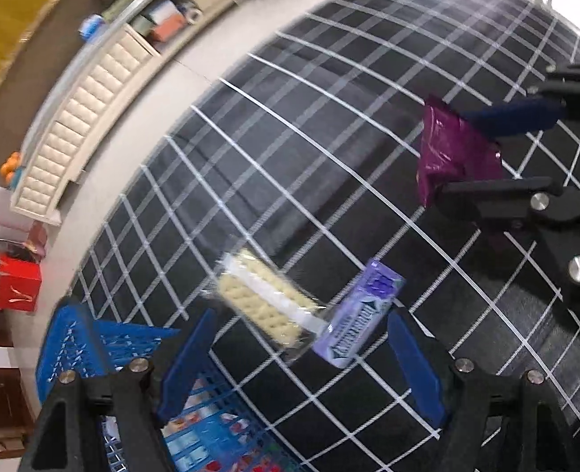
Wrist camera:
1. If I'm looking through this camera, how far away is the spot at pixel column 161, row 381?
about 2.6 inches
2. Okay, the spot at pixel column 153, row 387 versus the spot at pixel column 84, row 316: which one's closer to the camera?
the spot at pixel column 153, row 387
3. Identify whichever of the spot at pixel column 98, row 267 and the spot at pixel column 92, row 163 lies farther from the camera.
the spot at pixel column 92, row 163
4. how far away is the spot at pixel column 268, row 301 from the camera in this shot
about 8.2 inches
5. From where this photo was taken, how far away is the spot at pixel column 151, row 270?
about 11.1 inches
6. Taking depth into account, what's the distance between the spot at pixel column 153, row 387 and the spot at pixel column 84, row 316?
about 4.3 inches
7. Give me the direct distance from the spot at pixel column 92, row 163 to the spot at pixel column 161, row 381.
about 64.0 inches
